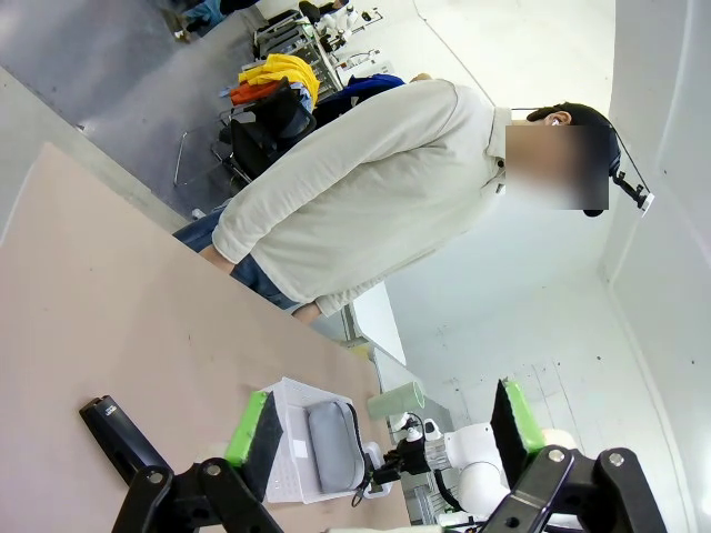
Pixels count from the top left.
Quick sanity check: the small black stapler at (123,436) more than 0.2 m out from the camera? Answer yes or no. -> Yes.
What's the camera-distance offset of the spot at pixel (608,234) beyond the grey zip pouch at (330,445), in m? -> 2.09 m.
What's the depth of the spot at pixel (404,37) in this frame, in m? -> 3.00 m.
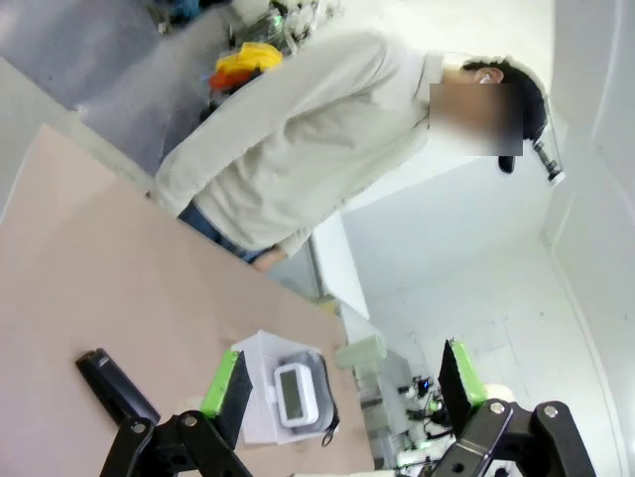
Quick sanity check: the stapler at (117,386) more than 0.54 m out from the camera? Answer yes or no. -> No.
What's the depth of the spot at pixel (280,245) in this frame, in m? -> 0.94 m.
